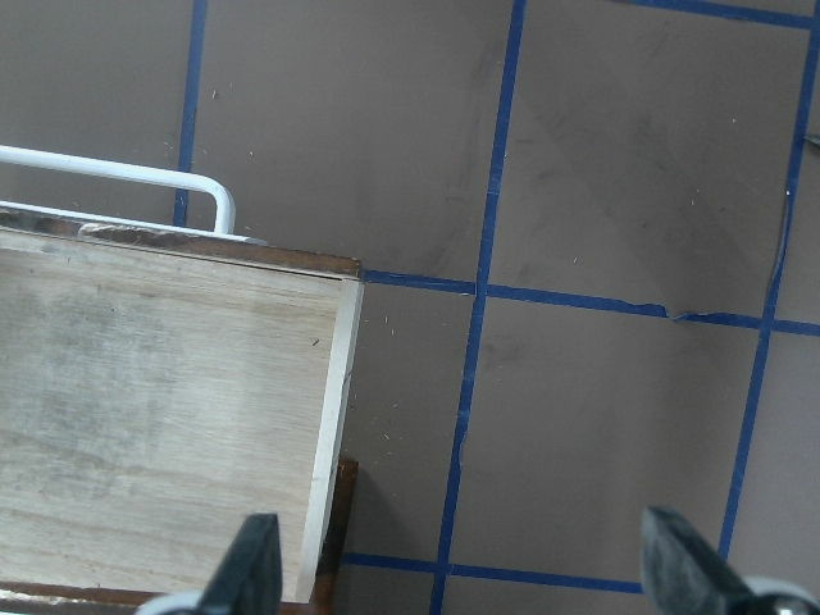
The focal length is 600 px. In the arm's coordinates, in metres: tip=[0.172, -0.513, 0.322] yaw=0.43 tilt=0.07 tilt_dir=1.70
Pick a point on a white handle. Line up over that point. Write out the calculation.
White handle: pixel (81, 165)
Going straight down, the gripper lands at: (420, 362)
Gap right in the picture: about -0.190 m
Gap up in the picture: about 0.135 m
Picture right, in the arm's axes = (cos(yaw), sin(yaw)) = (cos(0.43), sin(0.43)) = (0.909, 0.417)
Picture up, in the arm's axes = (-sin(yaw), cos(yaw)) = (-0.417, 0.909)
Move = gap right * picture right + gap up * picture up = -0.190 * (0.909, 0.417) + 0.135 * (-0.417, 0.909) = (-0.229, 0.043) m
New position = tip + move = (0.172, -0.513) + (-0.229, 0.043) = (-0.057, -0.470) m
Distance to move = sqrt((-0.229)^2 + 0.043^2) = 0.233 m
Already lined up (within 0.02 m)? 0.233 >= 0.02, so no
